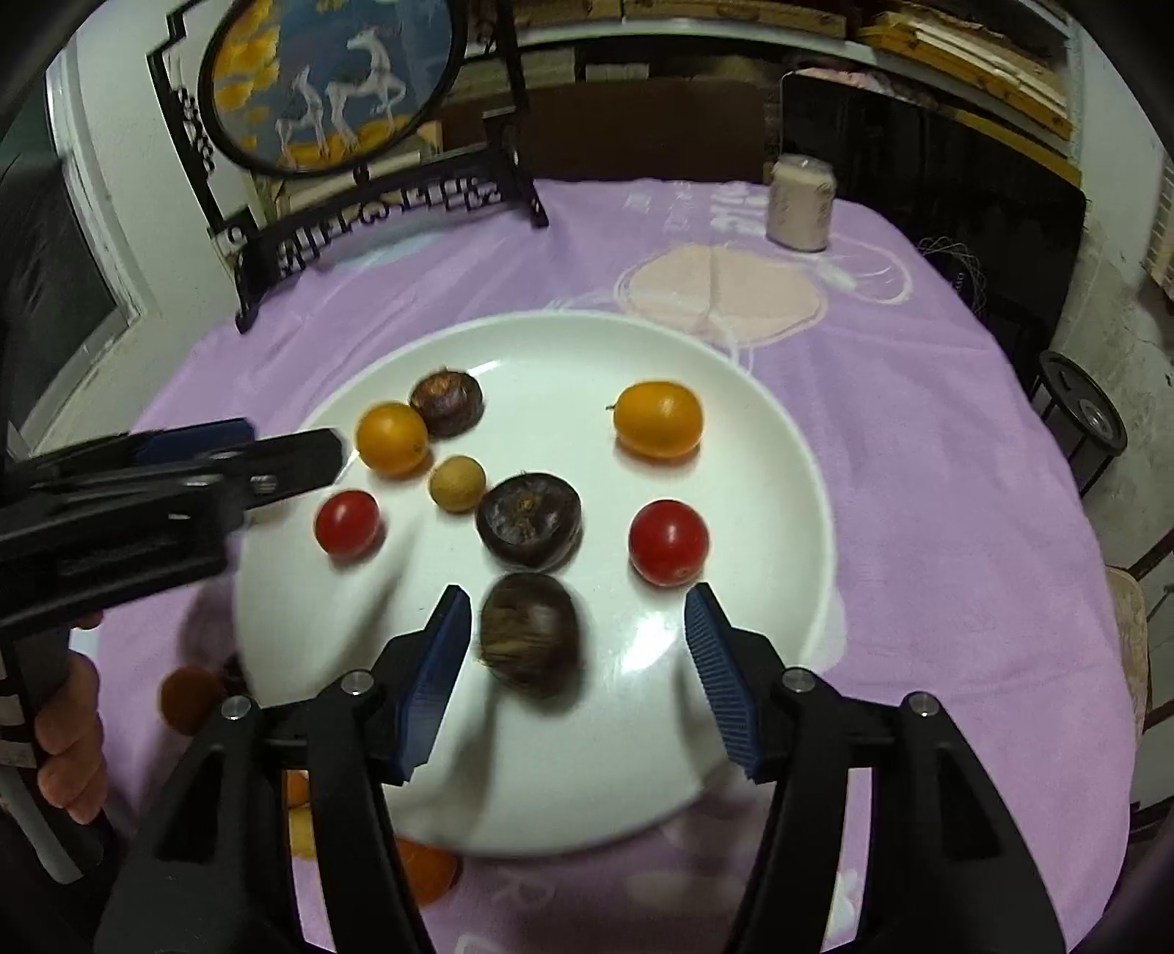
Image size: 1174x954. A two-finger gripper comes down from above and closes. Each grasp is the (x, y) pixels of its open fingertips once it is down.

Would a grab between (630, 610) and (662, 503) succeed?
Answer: Yes

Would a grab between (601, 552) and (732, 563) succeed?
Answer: Yes

